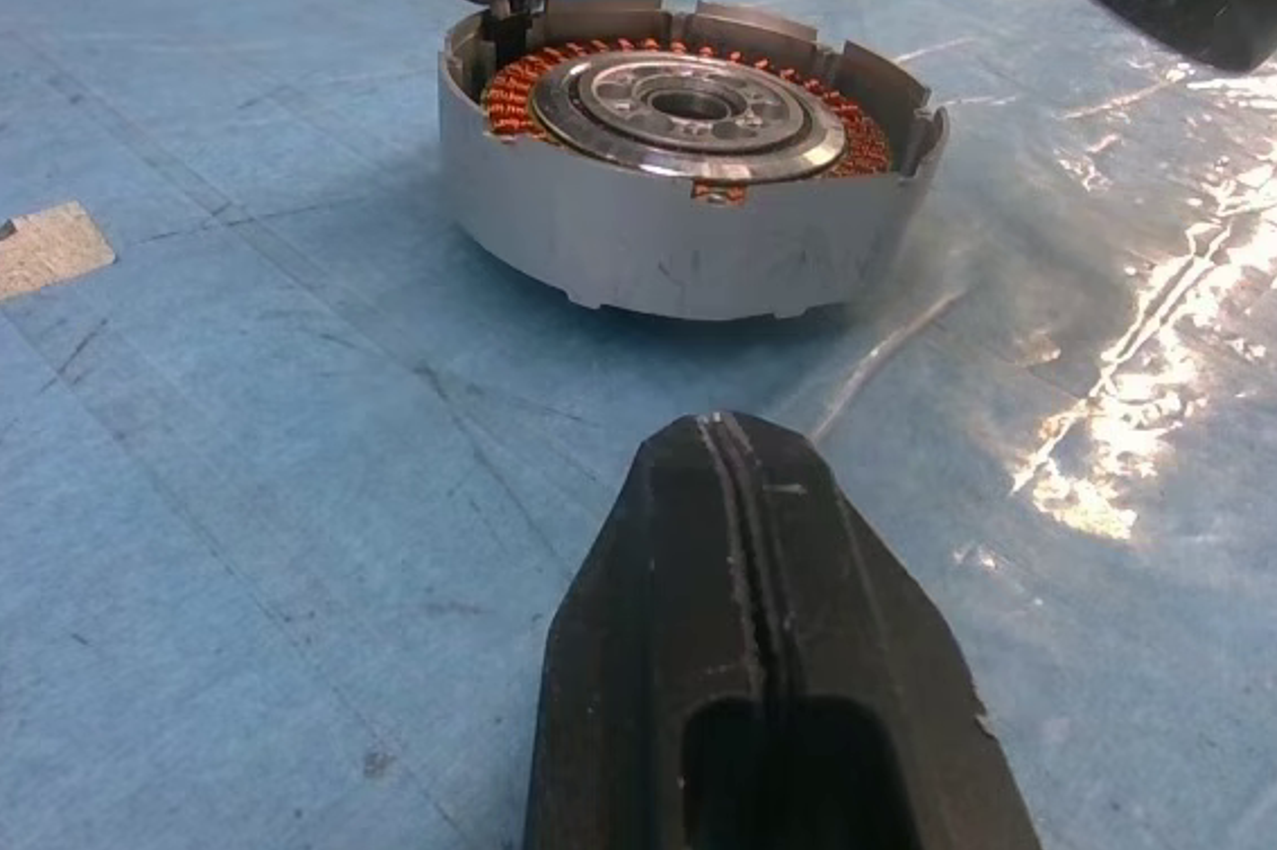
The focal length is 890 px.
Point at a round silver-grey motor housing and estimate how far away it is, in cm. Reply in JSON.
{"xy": [596, 213], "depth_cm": 13.6}
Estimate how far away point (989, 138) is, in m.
0.241
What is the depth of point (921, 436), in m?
0.144
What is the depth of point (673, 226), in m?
0.134
